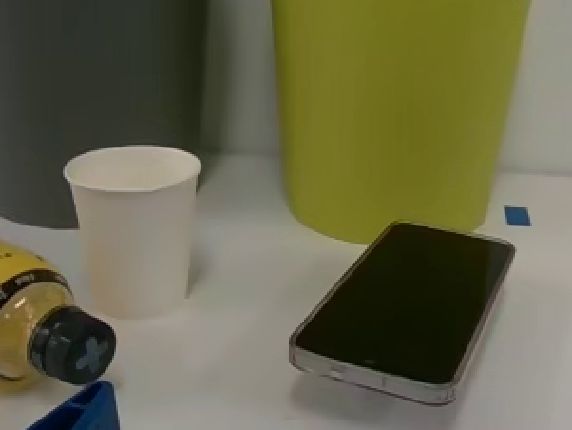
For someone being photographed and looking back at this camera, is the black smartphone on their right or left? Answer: left
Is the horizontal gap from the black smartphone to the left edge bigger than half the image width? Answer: yes
